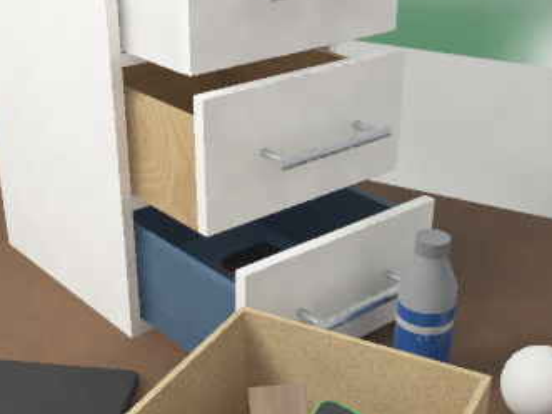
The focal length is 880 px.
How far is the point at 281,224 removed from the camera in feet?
3.40

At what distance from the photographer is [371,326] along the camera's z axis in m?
0.85

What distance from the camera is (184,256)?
790 millimetres

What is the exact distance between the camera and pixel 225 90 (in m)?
0.71

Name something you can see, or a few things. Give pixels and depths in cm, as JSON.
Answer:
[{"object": "bottle", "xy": [427, 299], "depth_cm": 73.9}]

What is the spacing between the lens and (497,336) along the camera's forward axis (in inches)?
34.45

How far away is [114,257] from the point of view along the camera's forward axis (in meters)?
0.85

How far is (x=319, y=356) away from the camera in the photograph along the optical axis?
67.0cm

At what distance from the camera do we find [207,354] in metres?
0.65
